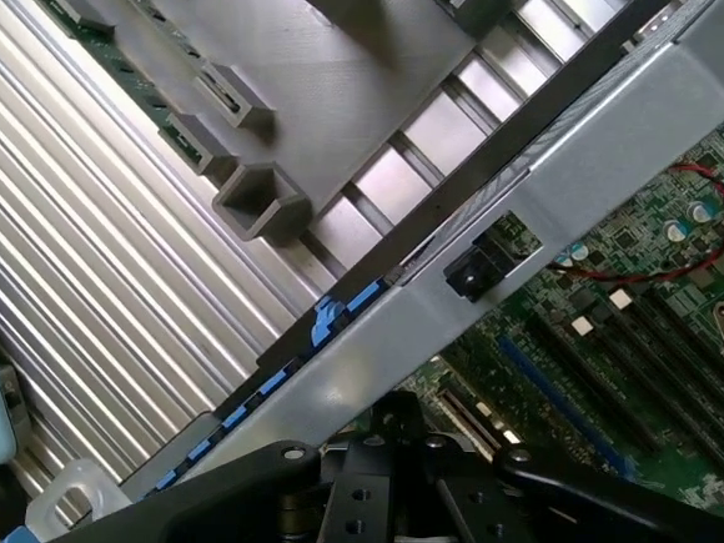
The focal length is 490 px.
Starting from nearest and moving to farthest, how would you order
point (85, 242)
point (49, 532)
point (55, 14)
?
point (49, 532) → point (55, 14) → point (85, 242)

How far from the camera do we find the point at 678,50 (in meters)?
0.09

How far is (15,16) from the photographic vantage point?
12.60 inches

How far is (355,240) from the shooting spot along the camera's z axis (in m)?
0.29

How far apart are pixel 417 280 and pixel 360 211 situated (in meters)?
0.19

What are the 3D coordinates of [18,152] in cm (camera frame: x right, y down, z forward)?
(-24.6, -8.5, 34.3)

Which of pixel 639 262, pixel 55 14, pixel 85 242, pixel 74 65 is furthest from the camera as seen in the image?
pixel 85 242

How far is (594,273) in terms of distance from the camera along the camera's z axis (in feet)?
0.78

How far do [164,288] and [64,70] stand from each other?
0.16m

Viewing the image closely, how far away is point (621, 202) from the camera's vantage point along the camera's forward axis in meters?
0.09

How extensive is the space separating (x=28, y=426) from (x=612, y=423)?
1.399 feet

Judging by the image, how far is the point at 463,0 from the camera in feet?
0.70

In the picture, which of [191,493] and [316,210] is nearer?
[191,493]

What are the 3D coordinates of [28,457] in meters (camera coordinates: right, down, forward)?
(-0.285, 0.159, 0.410)

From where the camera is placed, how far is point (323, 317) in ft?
0.51

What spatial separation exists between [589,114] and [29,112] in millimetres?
374

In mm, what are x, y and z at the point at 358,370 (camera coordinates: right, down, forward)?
(-1, 23, 116)

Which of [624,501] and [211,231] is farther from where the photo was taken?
[211,231]

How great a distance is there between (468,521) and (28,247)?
0.39 metres

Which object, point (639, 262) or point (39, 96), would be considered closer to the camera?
point (639, 262)

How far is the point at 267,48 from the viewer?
10.86 inches

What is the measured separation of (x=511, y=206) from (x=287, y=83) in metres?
0.21

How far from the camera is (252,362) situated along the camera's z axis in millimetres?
332
